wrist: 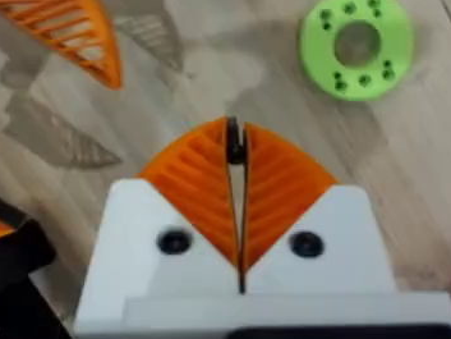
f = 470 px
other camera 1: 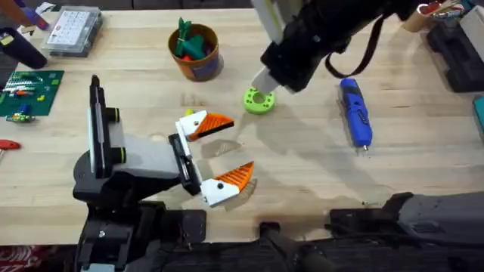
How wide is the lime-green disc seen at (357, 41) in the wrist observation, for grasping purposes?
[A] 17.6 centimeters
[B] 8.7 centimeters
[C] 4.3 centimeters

B

